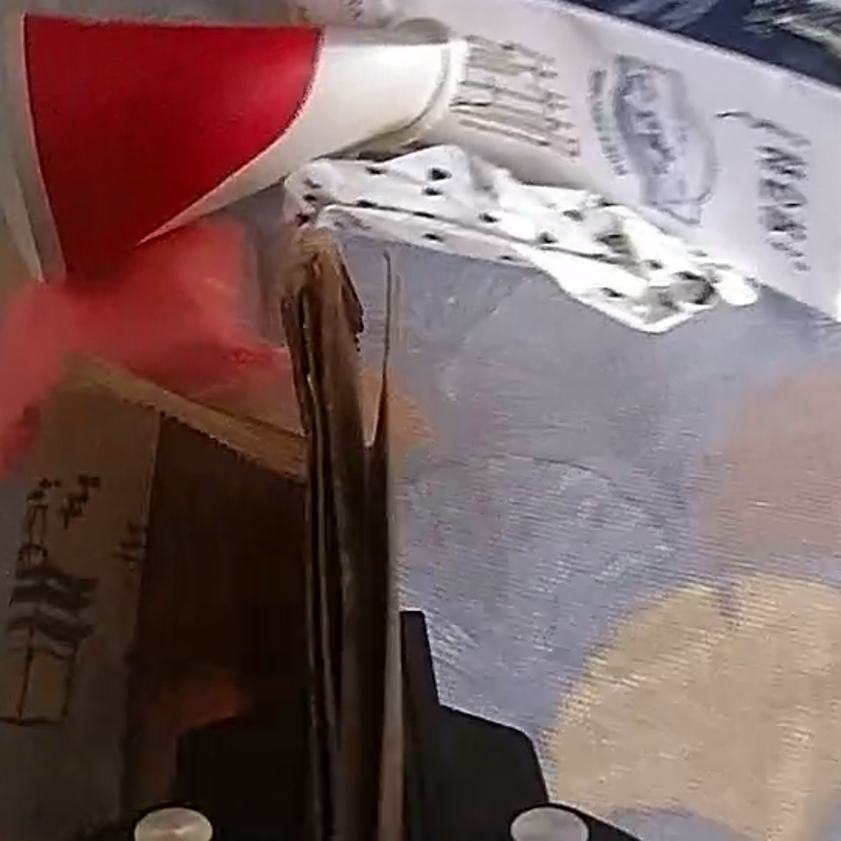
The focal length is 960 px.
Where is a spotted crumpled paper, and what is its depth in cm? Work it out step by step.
Pixel: (515, 232)
Edge pixels: (314, 164), (751, 304)
Size in pixels = √((751 − 314)² + (304 − 164)²) = 459 px
Physical size ≈ 8.4 cm
Distance = focal length × physical size / size in pixels = 960 × 8.4 / 459 = 17.6 cm
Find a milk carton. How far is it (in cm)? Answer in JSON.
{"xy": [638, 59], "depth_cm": 13.7}
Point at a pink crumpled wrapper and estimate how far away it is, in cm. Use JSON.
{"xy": [111, 339], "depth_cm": 17.0}
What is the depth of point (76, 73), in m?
0.14
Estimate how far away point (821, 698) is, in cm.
12.0
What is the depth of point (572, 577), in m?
0.14
